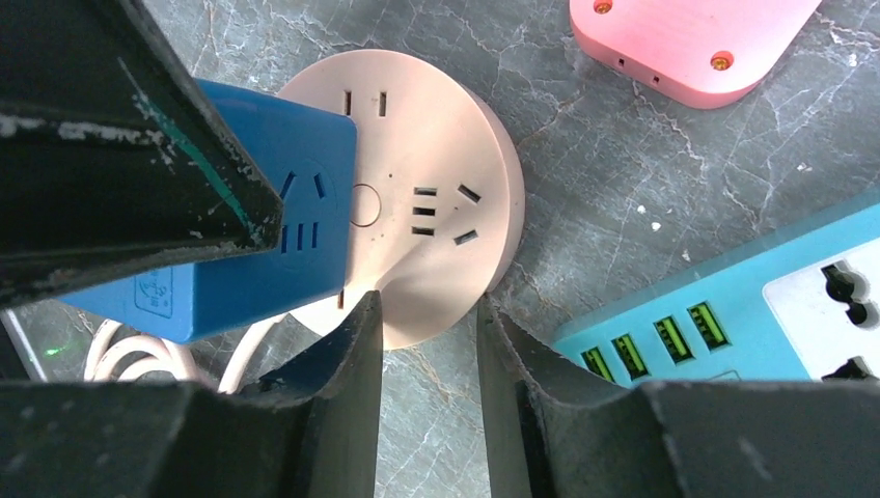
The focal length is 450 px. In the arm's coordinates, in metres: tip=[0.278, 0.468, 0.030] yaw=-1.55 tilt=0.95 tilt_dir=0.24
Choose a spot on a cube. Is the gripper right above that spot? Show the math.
Cube: at (259, 270)
Spot straight below the gripper: (432, 300)
Offset right in the picture ~ -0.031 m
Offset up in the picture ~ 0.011 m
Picture right, in the arm's axes = (cos(yaw), sin(yaw)) = (cos(-1.55), sin(-1.55)) = (0.021, -1.000)
Picture up, in the arm's axes = (-sin(yaw), cos(yaw)) = (1.000, 0.021)
Move = offset right * picture right + offset up * picture up = -0.031 * (0.021, -1.000) + 0.011 * (1.000, 0.021) = (0.010, 0.031) m
Target = tip + move = (0.278, 0.468) + (0.010, 0.031) = (0.288, 0.499) m
Length of the move = sqrt(0.010**2 + 0.031**2) = 0.033 m
Lined up (within 0.02 m)? 0.033 >= 0.02, so no
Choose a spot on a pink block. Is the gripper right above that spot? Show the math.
Pink block: at (691, 42)
Spot straight below the gripper: (432, 300)
Offset right in the picture ~ 0.080 m
Offset up in the picture ~ 0.078 m
Picture right, in the arm's axes = (cos(yaw), sin(yaw)) = (cos(-1.55), sin(-1.55)) = (0.021, -1.000)
Picture up, in the arm's axes = (-sin(yaw), cos(yaw)) = (1.000, 0.021)
Move = offset right * picture right + offset up * picture up = 0.080 * (0.021, -1.000) + 0.078 * (1.000, 0.021) = (0.080, -0.078) m
Target = tip + move = (0.278, 0.468) + (0.080, -0.078) = (0.358, 0.390) m
Length of the move = sqrt(0.080**2 + (-0.078)**2) = 0.112 m
Lined up (within 0.02 m)? 0.112 >= 0.02, so no
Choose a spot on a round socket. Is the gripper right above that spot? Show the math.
Round socket: at (437, 197)
Spot straight below the gripper: (432, 300)
Offset right in the picture ~ 0.005 m
Offset up in the picture ~ 0.033 m
Picture right, in the arm's axes = (cos(yaw), sin(yaw)) = (cos(-1.55), sin(-1.55)) = (0.021, -1.000)
Picture up, in the arm's axes = (-sin(yaw), cos(yaw)) = (1.000, 0.021)
Move = offset right * picture right + offset up * picture up = 0.005 * (0.021, -1.000) + 0.033 * (1.000, 0.021) = (0.033, -0.004) m
Target = tip + move = (0.278, 0.468) + (0.033, -0.004) = (0.311, 0.464) m
Length of the move = sqrt(0.033**2 + (-0.004)**2) = 0.033 m
Lined up (within 0.02 m)? 0.033 >= 0.02, so no
